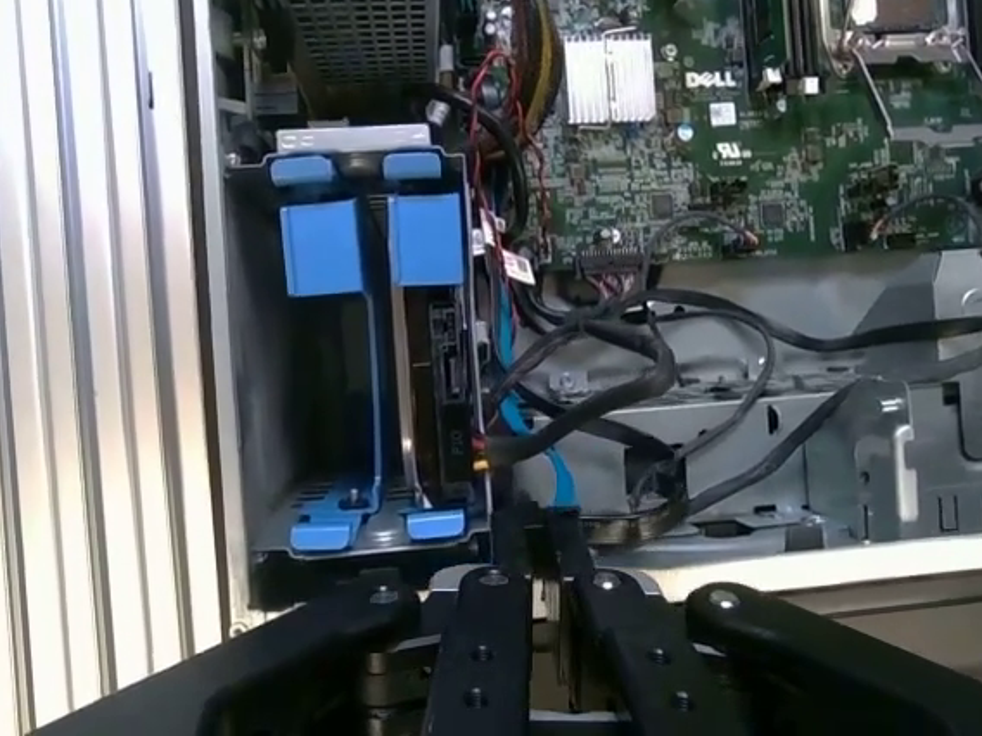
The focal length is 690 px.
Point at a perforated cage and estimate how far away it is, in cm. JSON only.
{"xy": [363, 0], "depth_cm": 22.4}
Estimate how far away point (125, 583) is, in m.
0.332
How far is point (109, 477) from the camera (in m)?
0.334
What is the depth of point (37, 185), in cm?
33.5
